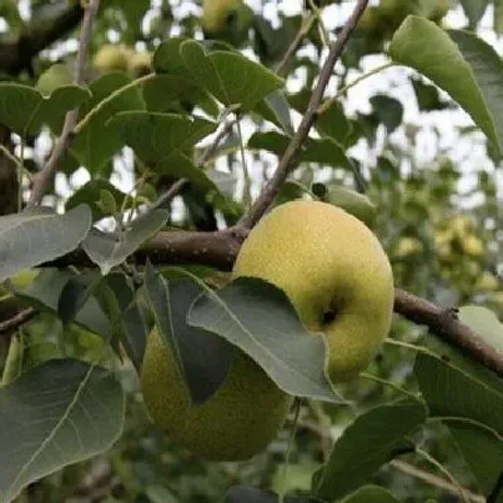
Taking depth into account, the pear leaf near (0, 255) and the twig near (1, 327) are 19.2 centimetres apart.
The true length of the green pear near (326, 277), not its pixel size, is 8.2 centimetres.
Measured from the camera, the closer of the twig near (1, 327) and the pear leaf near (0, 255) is the pear leaf.
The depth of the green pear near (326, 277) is 82.3 centimetres.
